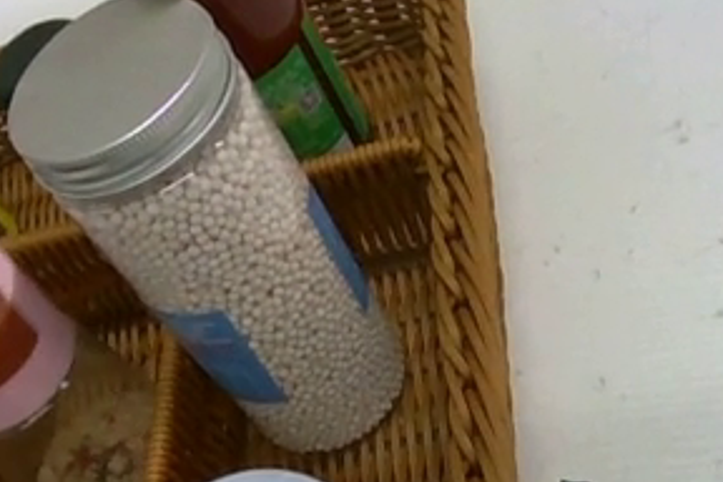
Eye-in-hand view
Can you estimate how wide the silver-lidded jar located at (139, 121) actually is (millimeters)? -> 55
